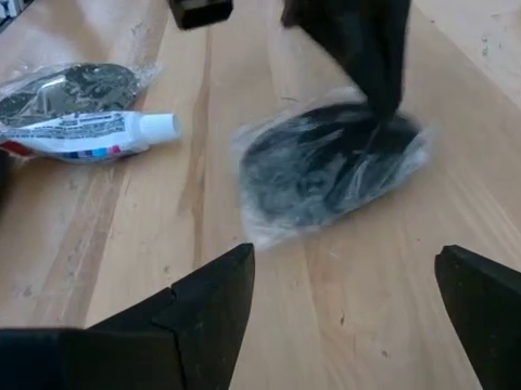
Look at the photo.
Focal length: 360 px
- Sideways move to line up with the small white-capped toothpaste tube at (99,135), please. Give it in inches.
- left by 5.1 in
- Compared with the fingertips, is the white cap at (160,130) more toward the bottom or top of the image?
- top
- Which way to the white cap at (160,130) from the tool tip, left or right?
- left
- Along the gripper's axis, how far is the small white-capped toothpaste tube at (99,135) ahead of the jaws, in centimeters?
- approx. 10.1 cm
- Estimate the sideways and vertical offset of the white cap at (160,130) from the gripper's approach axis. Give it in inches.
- left by 3.8 in, up by 0.8 in
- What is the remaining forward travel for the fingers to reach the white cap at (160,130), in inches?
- approx. 4.3 in
